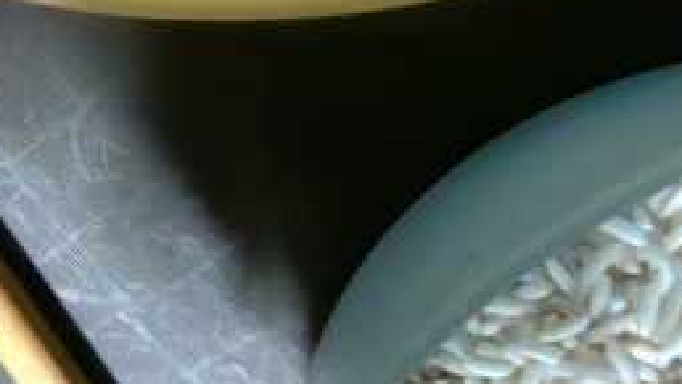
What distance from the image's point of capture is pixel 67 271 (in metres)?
0.109

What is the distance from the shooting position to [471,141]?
0.105 metres

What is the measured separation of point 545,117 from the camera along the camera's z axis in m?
0.101

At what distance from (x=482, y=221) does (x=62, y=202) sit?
5.3 cm

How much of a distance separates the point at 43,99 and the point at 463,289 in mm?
56

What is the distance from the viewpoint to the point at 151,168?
105mm

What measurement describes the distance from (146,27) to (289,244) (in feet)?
0.106

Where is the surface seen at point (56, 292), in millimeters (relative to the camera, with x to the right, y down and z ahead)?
(-38, 13, 110)

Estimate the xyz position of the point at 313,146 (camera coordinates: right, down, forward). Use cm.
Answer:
(-0.4, -0.5, 10.4)

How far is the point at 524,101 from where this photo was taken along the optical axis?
0.339 feet

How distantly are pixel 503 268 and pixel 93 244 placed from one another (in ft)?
0.186

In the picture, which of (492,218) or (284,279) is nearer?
(492,218)

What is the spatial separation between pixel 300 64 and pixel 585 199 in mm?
40

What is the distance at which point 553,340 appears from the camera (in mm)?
107

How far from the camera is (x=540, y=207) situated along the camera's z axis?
7.9 centimetres

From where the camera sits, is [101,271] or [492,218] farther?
[101,271]

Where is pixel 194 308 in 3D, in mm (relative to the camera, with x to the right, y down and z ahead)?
(-20, 15, 112)

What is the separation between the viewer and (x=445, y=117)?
0.340ft

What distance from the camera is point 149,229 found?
0.353ft

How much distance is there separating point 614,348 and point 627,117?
3.3 cm
